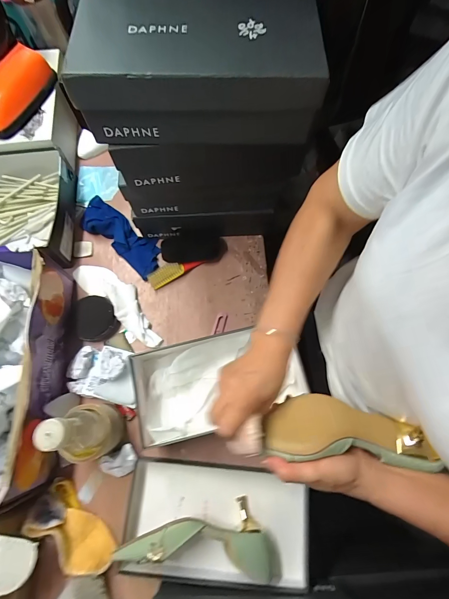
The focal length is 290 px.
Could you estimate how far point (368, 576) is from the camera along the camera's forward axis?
520 millimetres

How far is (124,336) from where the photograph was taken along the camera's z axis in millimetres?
609

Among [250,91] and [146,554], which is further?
[146,554]

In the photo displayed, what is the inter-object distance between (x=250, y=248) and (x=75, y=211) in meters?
0.424

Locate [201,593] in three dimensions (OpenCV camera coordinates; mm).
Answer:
(-34, 442, 445)

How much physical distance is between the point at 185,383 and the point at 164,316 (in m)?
0.154

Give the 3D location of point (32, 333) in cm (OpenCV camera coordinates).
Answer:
(-32.3, 5.7, 49.8)

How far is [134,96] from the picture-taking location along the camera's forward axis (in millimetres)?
341

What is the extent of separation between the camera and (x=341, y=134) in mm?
996

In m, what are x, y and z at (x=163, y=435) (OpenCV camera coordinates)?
(-0.103, 0.228, 0.496)

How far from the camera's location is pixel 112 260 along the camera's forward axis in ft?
2.194

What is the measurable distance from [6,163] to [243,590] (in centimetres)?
93.9

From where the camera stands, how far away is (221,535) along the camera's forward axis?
1.533ft

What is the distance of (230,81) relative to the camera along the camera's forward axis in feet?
1.076

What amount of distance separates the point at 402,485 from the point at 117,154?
0.540m

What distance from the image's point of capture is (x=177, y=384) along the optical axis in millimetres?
551

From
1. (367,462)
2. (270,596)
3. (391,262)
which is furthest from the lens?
(270,596)

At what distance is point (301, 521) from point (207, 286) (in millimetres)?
475

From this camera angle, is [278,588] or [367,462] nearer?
[367,462]

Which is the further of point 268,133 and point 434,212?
point 268,133

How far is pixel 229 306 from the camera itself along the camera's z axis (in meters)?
0.636

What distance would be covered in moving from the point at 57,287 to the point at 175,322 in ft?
0.776

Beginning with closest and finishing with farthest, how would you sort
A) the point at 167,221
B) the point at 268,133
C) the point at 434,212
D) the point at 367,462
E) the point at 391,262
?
the point at 434,212, the point at 391,262, the point at 367,462, the point at 268,133, the point at 167,221
